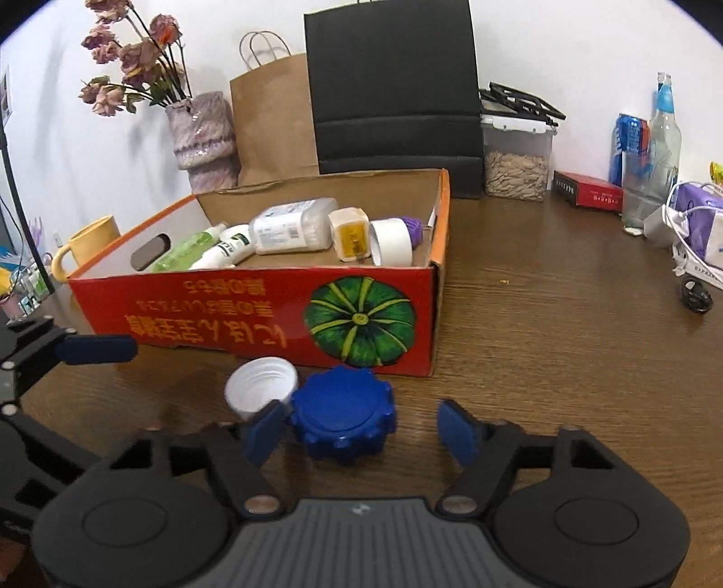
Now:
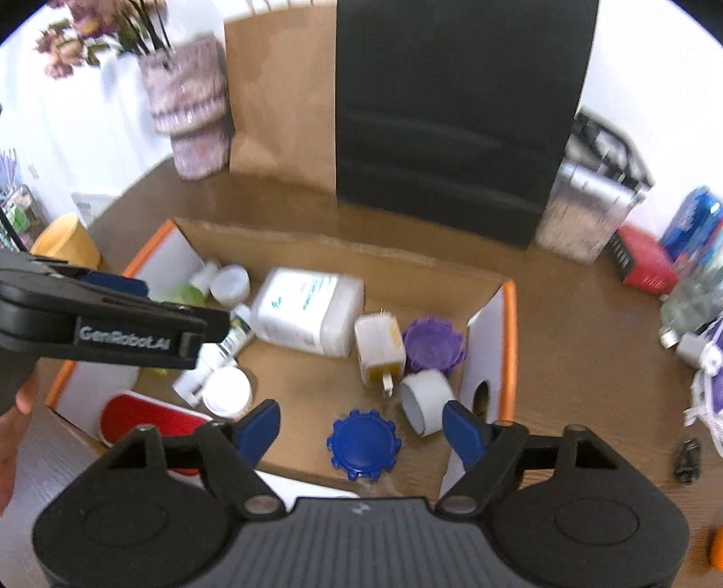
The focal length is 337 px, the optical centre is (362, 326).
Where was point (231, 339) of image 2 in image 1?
[232, 244]
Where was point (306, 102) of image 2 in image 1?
[293, 127]
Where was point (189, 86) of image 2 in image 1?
[205, 127]
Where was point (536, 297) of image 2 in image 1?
[491, 216]
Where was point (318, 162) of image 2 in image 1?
[305, 170]
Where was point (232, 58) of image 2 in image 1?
[236, 107]
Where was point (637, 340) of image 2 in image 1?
[598, 231]
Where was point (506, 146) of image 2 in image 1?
[436, 115]
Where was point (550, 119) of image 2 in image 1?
[460, 85]
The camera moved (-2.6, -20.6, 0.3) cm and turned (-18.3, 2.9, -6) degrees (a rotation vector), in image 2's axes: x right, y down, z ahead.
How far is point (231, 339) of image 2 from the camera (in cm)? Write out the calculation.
Match in image 1: (232, 244)
Lens distortion: too large to triangulate
Estimated depth ≈ 26.9 cm
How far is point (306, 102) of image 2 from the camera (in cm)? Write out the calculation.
Match in image 1: (293, 127)
Lens distortion: too large to triangulate
Estimated depth ≈ 35.4 cm
